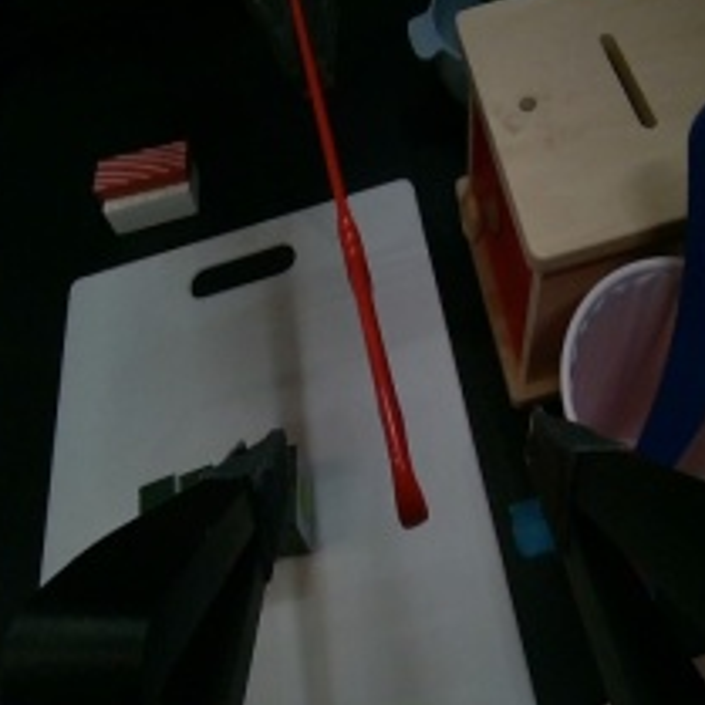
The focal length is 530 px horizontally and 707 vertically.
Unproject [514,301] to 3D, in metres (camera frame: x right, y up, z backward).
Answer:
(0.096, 0.022, -0.311)

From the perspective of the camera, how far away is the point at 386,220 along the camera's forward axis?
412mm

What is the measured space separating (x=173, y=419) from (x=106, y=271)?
0.134 metres

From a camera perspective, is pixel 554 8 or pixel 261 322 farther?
pixel 261 322

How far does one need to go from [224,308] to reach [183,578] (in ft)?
1.081

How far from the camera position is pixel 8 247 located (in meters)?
0.475

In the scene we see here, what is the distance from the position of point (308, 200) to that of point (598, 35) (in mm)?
227

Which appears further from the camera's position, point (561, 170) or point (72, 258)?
point (72, 258)

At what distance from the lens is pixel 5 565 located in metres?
0.341

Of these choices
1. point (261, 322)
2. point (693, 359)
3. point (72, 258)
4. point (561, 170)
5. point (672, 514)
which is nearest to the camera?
point (672, 514)

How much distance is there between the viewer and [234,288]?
40.8cm

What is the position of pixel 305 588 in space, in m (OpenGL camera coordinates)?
(-0.027, -0.101, -0.300)

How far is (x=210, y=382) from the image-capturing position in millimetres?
373

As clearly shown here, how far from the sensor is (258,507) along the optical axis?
0.119 metres

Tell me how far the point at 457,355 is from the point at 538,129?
12.0 cm

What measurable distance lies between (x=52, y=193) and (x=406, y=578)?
41.5cm

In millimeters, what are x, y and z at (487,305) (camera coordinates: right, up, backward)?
(91, 24, -356)

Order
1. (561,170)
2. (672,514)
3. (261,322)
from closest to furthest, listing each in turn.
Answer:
1. (672,514)
2. (561,170)
3. (261,322)

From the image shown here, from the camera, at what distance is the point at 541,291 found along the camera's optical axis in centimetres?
26.1

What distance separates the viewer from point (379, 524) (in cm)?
30.9

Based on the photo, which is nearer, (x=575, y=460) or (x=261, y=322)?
(x=575, y=460)

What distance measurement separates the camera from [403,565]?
296mm

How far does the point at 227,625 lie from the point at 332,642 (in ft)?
0.621
